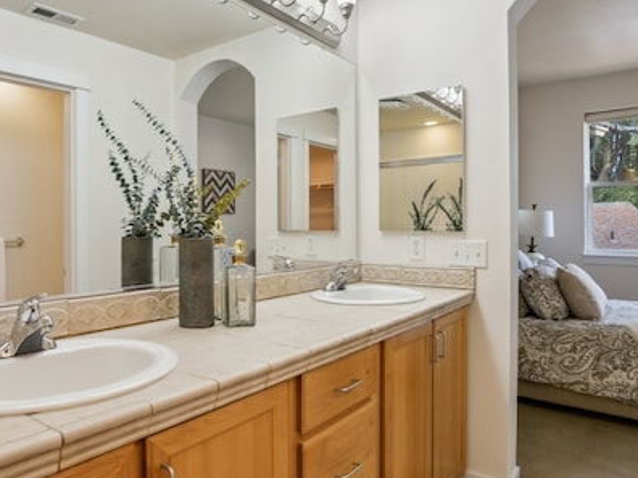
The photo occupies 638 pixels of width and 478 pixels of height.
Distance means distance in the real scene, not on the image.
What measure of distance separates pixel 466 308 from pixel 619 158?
3.80 metres

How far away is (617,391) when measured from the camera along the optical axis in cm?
304

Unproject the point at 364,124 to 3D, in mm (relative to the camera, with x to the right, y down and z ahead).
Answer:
(221, -591, 2528)

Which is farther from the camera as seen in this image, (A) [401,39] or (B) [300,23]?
(A) [401,39]

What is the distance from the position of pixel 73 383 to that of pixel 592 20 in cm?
396

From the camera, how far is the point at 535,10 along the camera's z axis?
3.41 metres

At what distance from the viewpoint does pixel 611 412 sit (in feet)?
10.4

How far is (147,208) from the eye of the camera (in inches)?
58.5

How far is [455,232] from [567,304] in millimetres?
1454

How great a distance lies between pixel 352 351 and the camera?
4.51ft

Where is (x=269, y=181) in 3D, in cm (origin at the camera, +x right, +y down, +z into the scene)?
(-23, -26, 215)

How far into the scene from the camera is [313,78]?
232cm

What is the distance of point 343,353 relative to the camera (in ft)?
4.38

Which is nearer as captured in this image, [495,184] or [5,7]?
[5,7]

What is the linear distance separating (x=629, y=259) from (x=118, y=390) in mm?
5273

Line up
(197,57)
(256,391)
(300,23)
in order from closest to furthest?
1. (256,391)
2. (197,57)
3. (300,23)

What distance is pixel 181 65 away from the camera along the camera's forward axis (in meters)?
1.60

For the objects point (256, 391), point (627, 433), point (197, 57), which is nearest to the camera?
point (256, 391)

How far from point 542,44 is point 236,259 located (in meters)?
3.61

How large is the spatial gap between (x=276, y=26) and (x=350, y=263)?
118cm

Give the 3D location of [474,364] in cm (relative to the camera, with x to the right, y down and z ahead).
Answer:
(66, 55, 227)

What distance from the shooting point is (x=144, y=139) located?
58.3 inches

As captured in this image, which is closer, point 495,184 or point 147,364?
point 147,364
